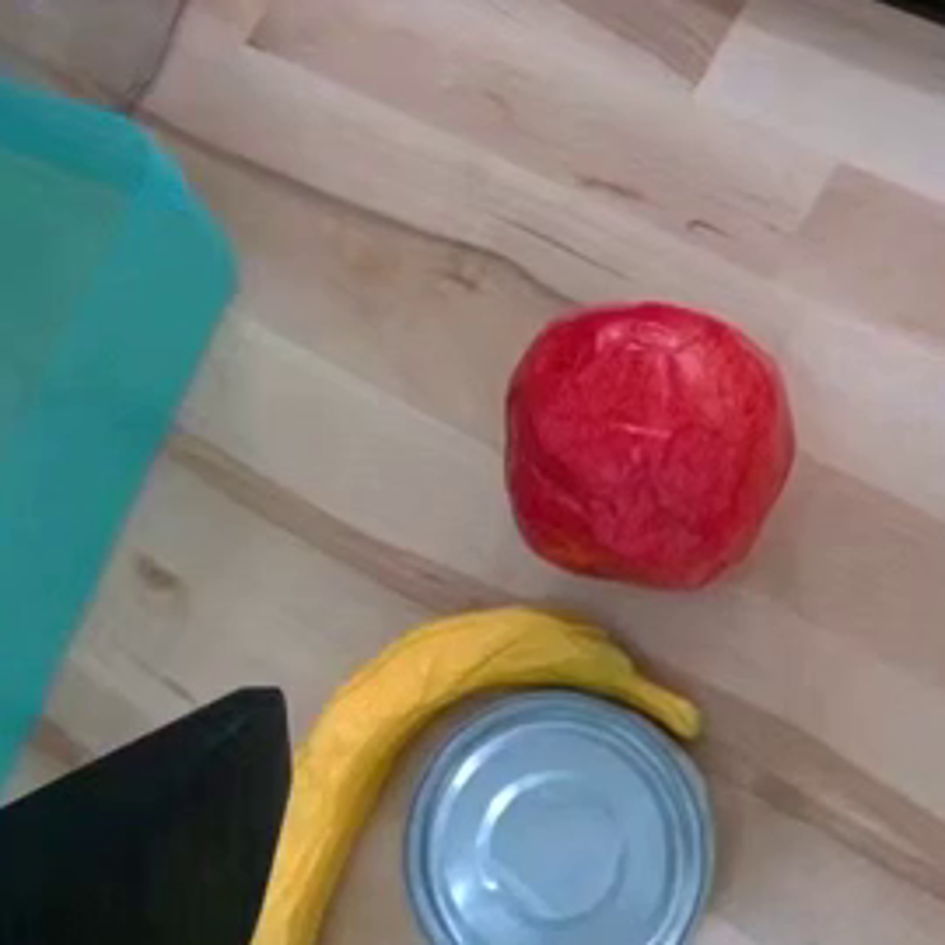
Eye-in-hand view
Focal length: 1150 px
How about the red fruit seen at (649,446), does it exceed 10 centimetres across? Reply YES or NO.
NO.

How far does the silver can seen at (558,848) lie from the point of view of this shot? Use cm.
Approx. 31.1 centimetres.

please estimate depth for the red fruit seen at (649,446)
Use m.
Approx. 0.276 metres.

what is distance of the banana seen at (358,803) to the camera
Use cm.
Approx. 33.0 centimetres.

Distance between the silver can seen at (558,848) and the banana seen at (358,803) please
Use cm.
Approx. 6.2 centimetres.

